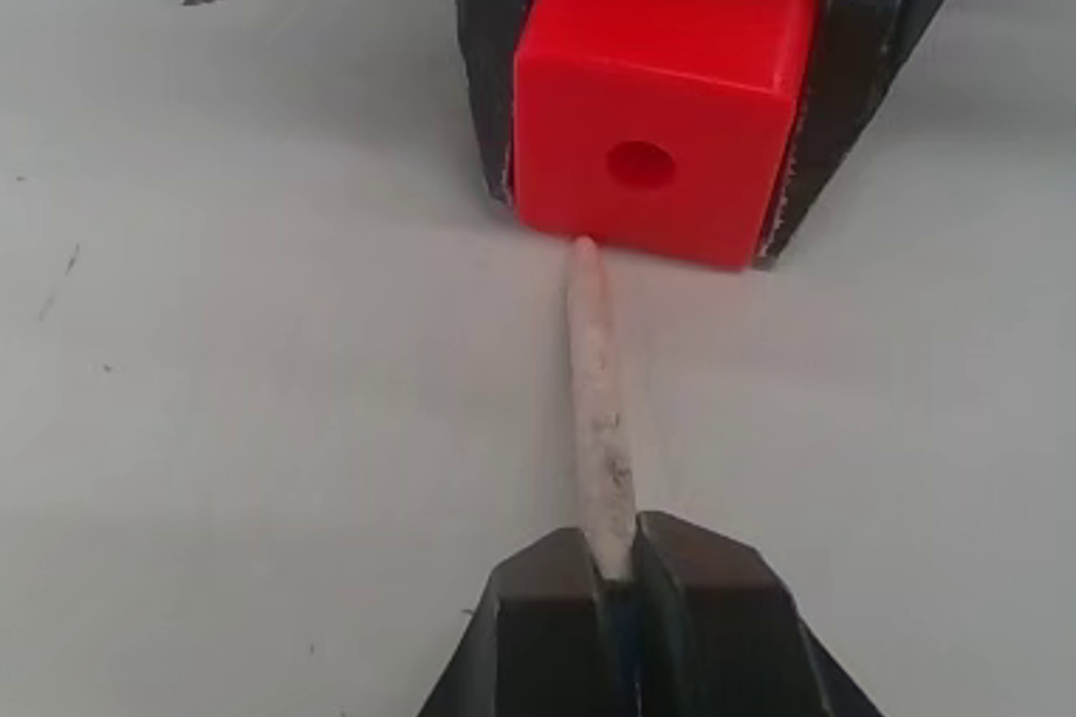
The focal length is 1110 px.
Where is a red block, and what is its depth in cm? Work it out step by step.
Location: (667, 35)
Edge pixels: (523, 36), (797, 92)
Span in pixels = sqrt((797 - 523)^2 + (92 - 36)^2) = 280 px
True span: about 2.8 cm
Depth = focal length * true span / span in pixels = 1110 * 2.8 / 280 = 11.1 cm
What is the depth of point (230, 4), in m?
0.153
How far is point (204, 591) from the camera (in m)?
0.112
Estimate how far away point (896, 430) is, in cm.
11.9
